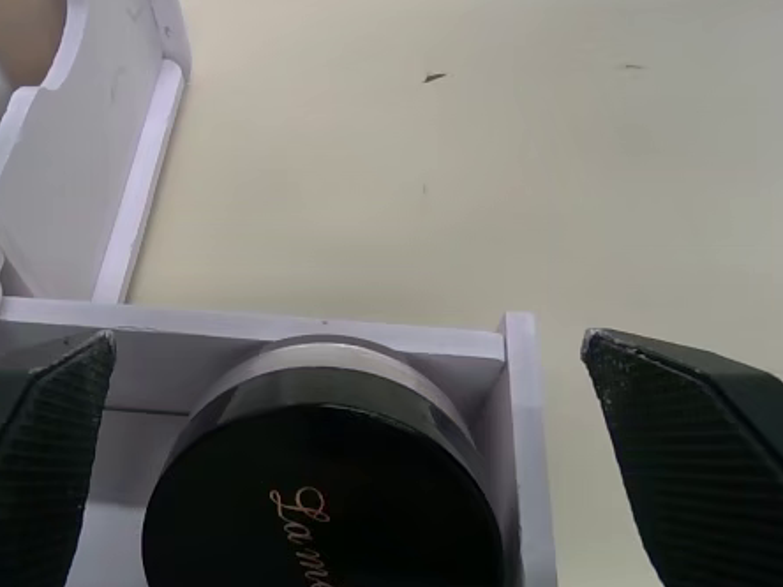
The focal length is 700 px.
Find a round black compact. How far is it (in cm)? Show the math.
Pixel: (323, 543)
Edges: (148, 577), (476, 482)
Span in the image = √((476 − 148)² + (577 − 482)²) = 341 px
Physical span ≈ 4.7 cm
Distance from the camera = focal length × physical span ÷ span in the image = 700 × 4.7 ÷ 341 = 9.6 cm
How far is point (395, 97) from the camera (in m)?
0.221
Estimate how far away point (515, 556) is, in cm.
9.9
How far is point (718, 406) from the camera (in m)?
0.070
